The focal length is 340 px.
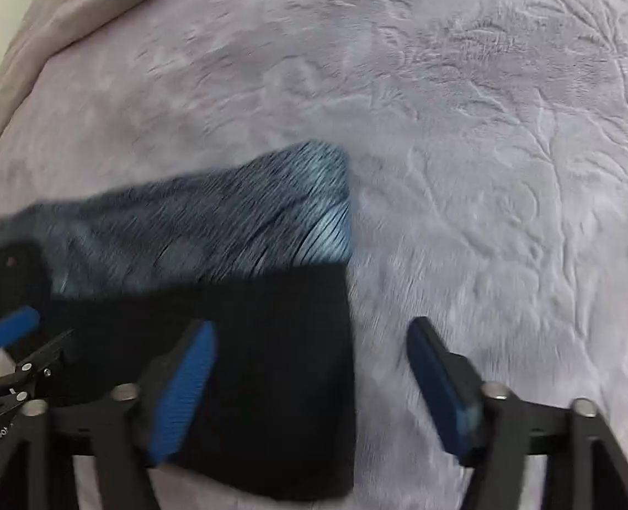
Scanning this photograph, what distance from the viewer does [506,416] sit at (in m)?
0.064

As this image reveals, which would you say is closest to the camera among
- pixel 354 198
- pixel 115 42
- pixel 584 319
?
pixel 584 319

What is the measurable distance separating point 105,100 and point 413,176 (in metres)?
0.286

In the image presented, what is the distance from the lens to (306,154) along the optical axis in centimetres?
17.1

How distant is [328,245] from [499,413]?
111 millimetres

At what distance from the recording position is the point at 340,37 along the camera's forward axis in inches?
6.59

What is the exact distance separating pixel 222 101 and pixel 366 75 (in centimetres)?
9.4

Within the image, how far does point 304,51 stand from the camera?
176 mm

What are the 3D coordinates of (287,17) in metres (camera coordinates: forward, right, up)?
(0.180, -0.017, 0.152)

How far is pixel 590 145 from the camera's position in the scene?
0.119 metres

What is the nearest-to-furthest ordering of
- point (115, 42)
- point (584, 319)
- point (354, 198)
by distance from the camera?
point (584, 319) < point (354, 198) < point (115, 42)

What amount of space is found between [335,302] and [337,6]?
0.570 feet

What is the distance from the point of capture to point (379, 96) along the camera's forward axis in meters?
0.162

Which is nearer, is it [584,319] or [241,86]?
[584,319]

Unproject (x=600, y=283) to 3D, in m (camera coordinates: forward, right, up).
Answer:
(0.112, 0.129, -0.016)

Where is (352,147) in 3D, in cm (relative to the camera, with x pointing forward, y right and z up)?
(16.7, 2.0, 5.5)

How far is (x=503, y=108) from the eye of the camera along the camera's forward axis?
0.452ft

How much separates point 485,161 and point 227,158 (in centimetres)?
14.3

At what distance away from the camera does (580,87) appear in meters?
0.119

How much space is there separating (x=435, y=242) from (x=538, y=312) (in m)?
0.059

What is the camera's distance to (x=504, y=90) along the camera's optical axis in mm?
137

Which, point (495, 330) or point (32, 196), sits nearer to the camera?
point (495, 330)
